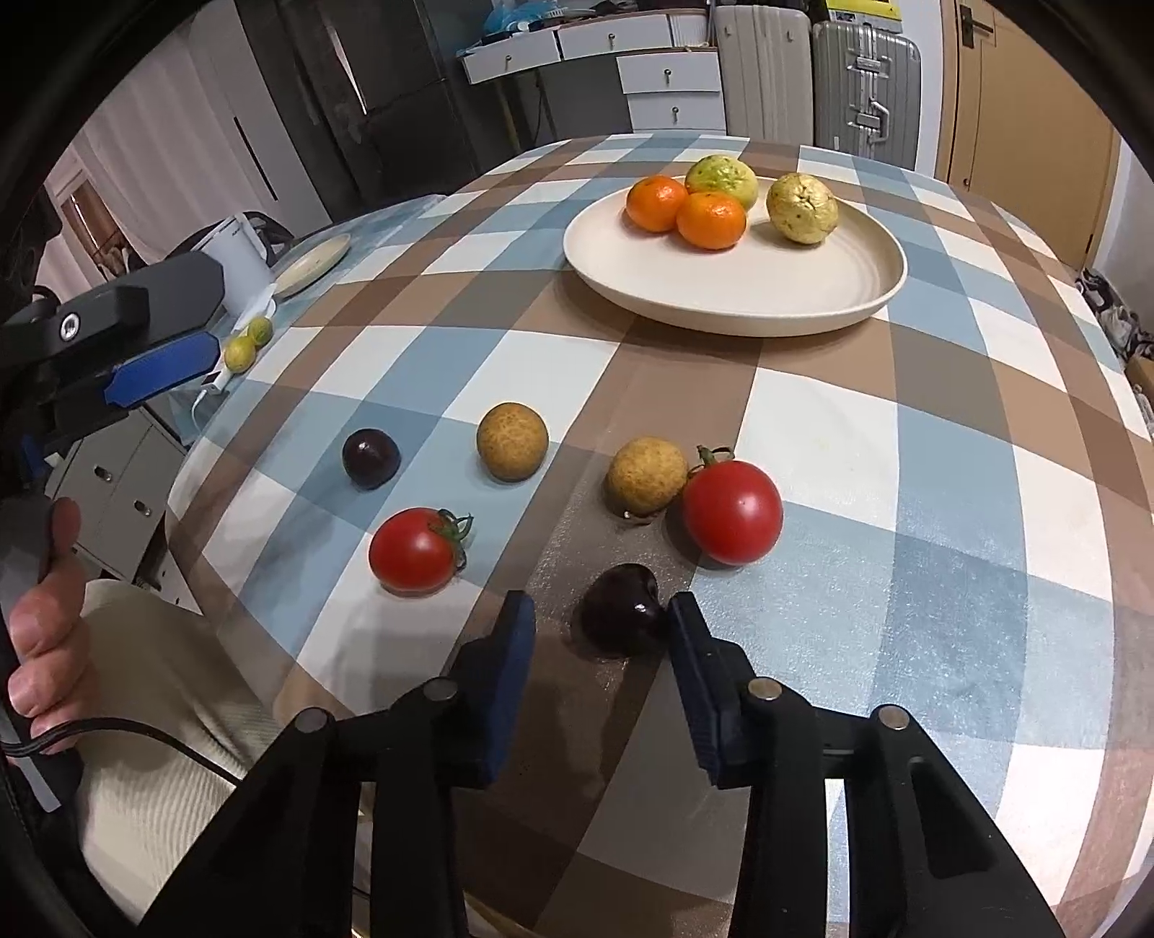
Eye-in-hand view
Looking through the camera, the plate at pixel (322, 258) is about 694 millimetres away.
The yellow fruit at pixel (511, 434) has a width of 30 millimetres.
Looking through the camera, the yellow fruit at pixel (511, 434) is about 165 millimetres away.
